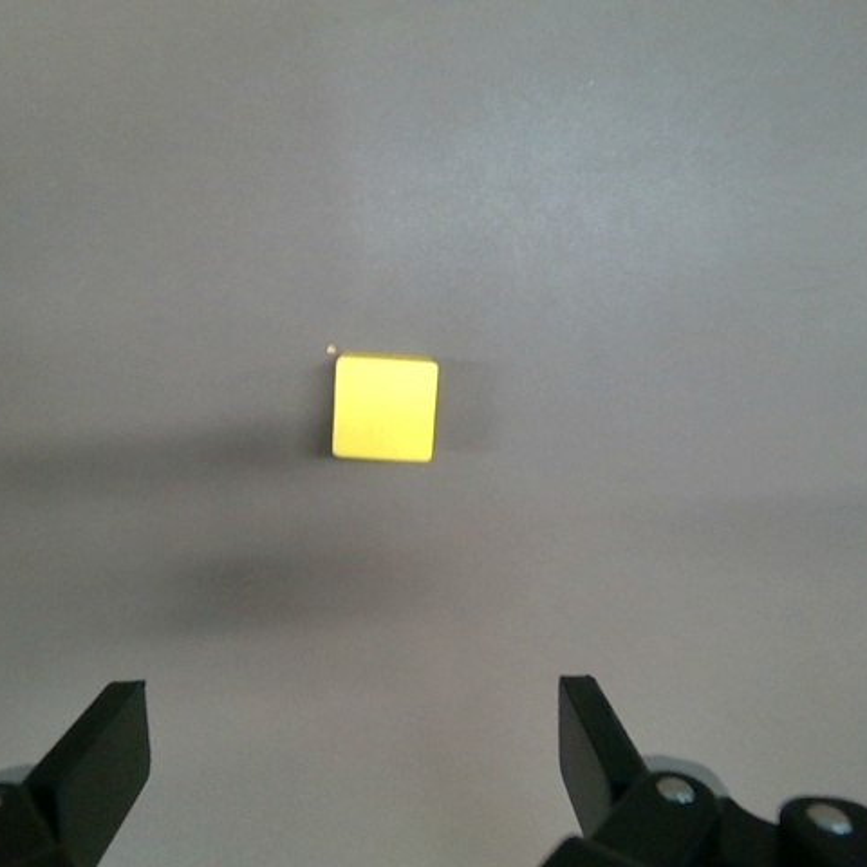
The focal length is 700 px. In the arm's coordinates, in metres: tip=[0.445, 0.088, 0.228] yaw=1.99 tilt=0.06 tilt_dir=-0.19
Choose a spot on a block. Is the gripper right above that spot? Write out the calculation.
Block: pixel (382, 407)
Where the gripper would land: (390, 477)
Gap right in the image ≈ -0.002 m
Gap up in the image ≈ 0.046 m
Image right, in the arm's axes = (cos(yaw), sin(yaw)) = (cos(1.99), sin(1.99)) = (-0.407, 0.913)
Image up, in the arm's axes = (-sin(yaw), cos(yaw)) = (-0.913, -0.407)
Move = gap right × image right + gap up × image up = -0.002 × (-0.407, 0.913) + 0.046 × (-0.913, -0.407) = (-0.041, -0.021) m
Goal = tip + move = (0.445, 0.088) + (-0.041, -0.021) = (0.404, 0.067) m
Length of the move = √((-0.041)² + (-0.021)²) = 0.046 m
Lined up (within 0.02 m)? 0.046 ≥ 0.02, so no
